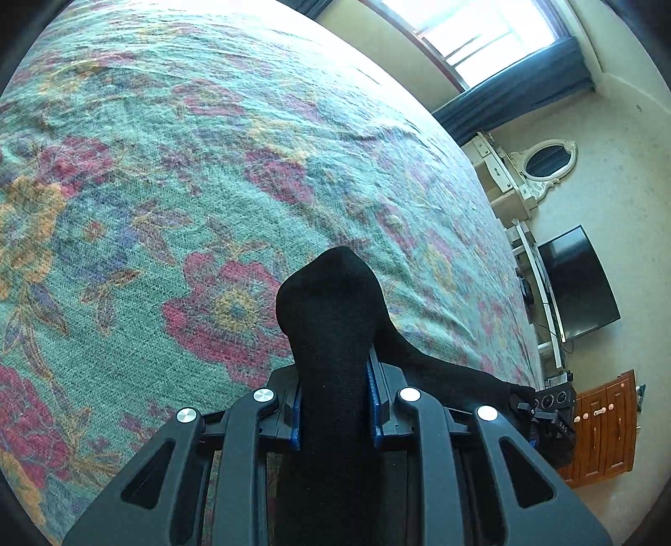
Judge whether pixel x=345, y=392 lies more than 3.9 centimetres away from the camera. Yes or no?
Yes.
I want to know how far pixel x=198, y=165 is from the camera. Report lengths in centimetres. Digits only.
14.3
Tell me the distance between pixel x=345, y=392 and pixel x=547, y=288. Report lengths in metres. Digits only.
2.072
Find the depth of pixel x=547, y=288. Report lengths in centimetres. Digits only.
142.8
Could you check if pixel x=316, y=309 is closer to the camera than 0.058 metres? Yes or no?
No.
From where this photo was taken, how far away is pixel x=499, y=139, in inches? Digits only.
91.6
